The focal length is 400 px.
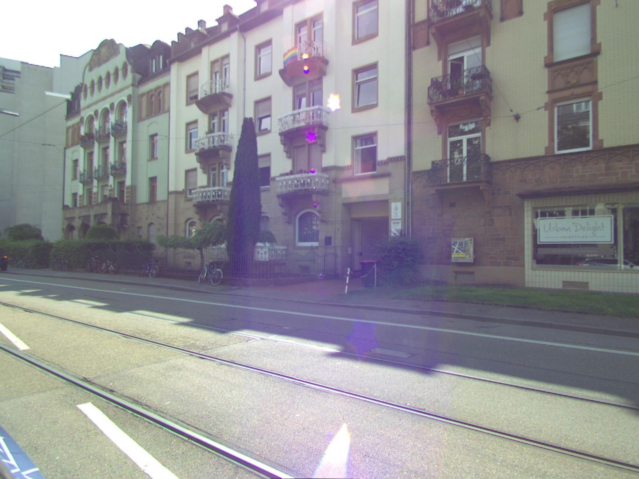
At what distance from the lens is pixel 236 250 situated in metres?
17.7

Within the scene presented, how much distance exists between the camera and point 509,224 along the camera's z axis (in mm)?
16212

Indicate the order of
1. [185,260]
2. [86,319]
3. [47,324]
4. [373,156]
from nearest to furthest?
[47,324]
[86,319]
[373,156]
[185,260]

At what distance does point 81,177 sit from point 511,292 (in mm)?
39012

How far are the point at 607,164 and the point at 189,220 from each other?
2503 centimetres

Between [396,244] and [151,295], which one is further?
[396,244]

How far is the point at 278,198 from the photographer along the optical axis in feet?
72.8

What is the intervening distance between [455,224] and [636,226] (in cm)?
746

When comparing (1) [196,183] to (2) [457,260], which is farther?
(1) [196,183]

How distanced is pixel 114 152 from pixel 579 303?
36.5 metres

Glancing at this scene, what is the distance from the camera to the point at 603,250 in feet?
47.1

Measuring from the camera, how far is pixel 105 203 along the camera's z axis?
115 ft

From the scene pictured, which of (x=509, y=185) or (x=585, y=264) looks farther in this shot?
(x=585, y=264)

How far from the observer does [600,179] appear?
14.5m

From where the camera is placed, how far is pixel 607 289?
1425 cm

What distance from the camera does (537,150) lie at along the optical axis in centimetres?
1571

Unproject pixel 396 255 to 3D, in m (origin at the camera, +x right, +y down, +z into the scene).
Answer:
(3.23, 0.67, 16.75)

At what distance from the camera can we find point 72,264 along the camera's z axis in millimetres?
26793

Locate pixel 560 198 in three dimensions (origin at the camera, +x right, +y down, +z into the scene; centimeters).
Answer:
(912, -152, 1520)

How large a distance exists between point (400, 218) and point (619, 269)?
8410 millimetres

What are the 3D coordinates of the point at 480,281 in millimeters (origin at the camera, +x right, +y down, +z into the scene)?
(6740, 1710, 16788)

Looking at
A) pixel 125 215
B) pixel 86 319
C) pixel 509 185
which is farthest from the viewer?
pixel 125 215

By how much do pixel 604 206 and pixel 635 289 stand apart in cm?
308
